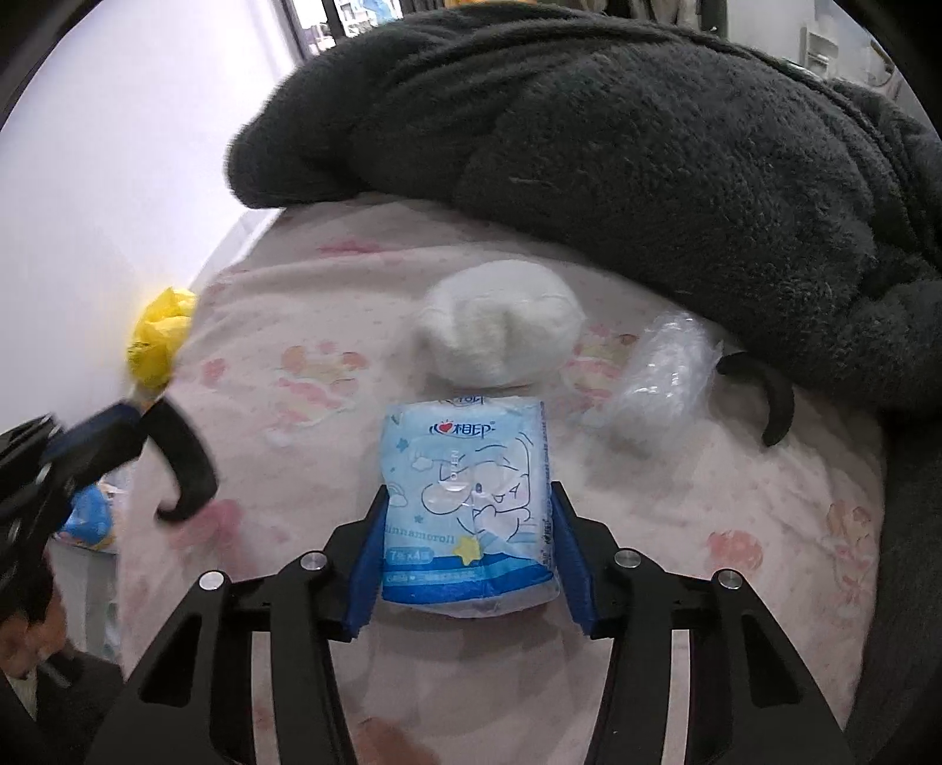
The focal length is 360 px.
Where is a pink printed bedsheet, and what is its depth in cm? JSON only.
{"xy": [330, 293], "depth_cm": 20.0}
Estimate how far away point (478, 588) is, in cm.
9.2
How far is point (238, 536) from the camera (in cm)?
12.5
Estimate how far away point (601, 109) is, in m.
0.127
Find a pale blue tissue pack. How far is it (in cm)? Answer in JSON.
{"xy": [471, 505], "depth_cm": 10.5}
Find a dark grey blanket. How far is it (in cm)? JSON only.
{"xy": [619, 147], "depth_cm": 13.2}
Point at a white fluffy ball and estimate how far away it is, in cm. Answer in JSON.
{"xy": [498, 324], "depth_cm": 13.0}
